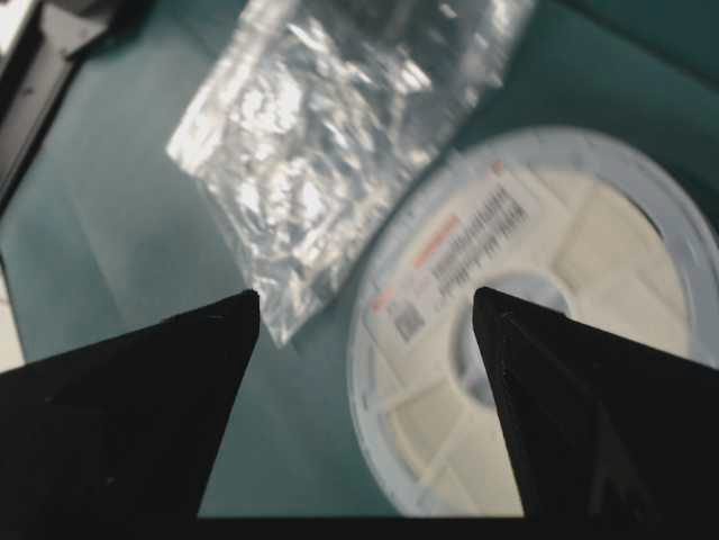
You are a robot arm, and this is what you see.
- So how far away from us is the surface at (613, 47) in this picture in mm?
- 310 mm
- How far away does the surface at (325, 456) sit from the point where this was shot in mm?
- 374 mm
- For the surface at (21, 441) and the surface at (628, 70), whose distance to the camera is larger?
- The surface at (628, 70)
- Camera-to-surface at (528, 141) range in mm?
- 326 mm
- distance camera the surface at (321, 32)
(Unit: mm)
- 439 mm
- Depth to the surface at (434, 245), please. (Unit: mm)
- 348 mm
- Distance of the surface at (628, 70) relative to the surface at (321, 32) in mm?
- 200 mm
